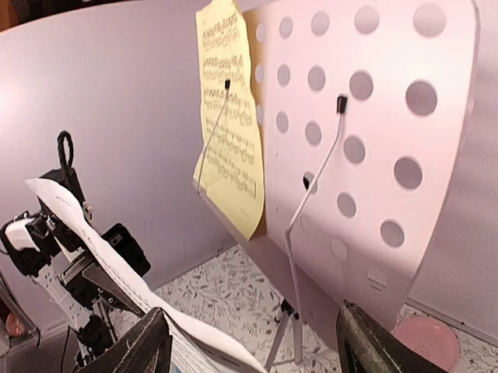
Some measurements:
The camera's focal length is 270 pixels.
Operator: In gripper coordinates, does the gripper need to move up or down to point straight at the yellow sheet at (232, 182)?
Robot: down
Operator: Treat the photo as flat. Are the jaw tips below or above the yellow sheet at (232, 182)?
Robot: below
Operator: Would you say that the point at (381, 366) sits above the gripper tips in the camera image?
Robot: no
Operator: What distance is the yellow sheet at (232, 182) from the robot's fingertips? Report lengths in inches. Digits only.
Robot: 11
